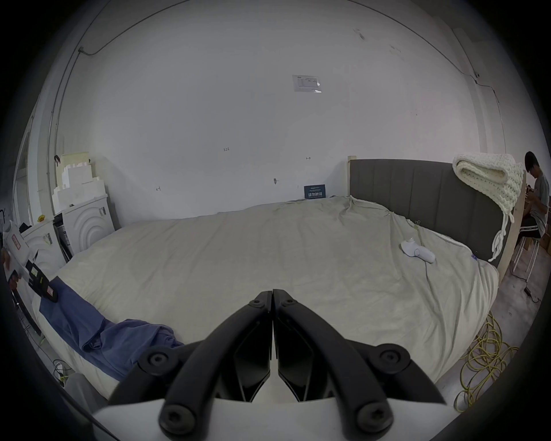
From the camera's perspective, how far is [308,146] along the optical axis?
45.15 inches

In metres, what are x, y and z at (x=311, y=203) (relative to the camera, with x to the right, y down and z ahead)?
(0.243, -0.118, 1.076)

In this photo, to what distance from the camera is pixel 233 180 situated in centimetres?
117.3

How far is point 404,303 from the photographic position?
0.858ft

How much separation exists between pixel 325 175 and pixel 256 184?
551 mm

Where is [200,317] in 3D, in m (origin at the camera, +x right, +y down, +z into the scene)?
(-0.169, 0.216, 0.301)

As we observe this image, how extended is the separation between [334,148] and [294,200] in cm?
54.5

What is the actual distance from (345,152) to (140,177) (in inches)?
68.95

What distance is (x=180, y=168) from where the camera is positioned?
43.03 inches

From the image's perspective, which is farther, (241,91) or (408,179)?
(241,91)

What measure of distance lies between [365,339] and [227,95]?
147.3cm

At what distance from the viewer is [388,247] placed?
0.468 meters

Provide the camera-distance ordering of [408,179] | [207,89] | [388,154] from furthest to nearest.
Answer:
[388,154]
[207,89]
[408,179]

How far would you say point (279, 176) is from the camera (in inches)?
47.20

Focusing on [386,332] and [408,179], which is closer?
[386,332]

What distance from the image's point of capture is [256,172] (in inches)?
46.21

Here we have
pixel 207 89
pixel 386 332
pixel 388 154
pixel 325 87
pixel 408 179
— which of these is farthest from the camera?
pixel 388 154

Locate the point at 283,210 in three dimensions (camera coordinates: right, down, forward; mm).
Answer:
(49, -68, 1005)

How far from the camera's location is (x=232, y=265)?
0.489 meters

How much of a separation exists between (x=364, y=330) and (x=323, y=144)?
1.236 m

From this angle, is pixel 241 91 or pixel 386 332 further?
pixel 241 91

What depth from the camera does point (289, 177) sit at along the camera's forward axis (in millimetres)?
1210

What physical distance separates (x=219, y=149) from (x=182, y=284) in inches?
39.31
